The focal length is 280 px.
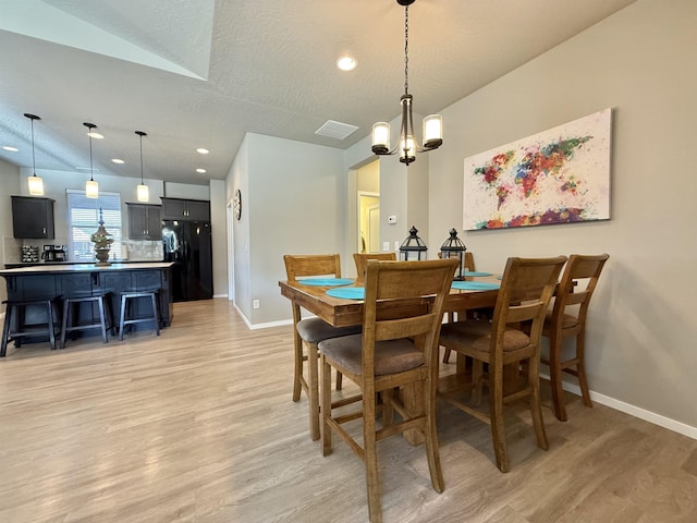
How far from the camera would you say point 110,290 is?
11.8ft

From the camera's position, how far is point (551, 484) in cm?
128

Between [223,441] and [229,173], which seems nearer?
[223,441]

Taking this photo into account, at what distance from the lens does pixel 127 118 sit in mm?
3266

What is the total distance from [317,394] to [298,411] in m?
0.43

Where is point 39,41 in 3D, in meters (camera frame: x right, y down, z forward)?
(-2.24, -1.59, 2.03)

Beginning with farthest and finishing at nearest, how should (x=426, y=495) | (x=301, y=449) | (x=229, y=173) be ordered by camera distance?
(x=229, y=173), (x=301, y=449), (x=426, y=495)

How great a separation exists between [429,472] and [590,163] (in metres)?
2.20

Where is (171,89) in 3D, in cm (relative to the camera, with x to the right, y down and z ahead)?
(-169, -164, 267)

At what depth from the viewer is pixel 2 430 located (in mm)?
1679

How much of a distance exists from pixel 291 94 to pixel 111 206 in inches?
214

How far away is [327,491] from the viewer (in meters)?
1.25

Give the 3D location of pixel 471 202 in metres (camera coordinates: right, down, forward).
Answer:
(1.21, -0.59, 2.78)

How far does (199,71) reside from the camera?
2.43 metres

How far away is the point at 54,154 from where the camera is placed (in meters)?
4.53

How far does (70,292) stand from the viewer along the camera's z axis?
11.0 feet

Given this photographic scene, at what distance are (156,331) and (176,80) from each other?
2.94m

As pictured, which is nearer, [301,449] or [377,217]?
[301,449]

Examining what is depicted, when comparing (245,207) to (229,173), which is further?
(229,173)

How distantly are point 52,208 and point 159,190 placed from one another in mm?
1803

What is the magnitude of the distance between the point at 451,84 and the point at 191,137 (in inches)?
133

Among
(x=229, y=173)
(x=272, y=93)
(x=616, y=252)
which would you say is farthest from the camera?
(x=229, y=173)

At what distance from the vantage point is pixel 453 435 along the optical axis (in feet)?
5.39
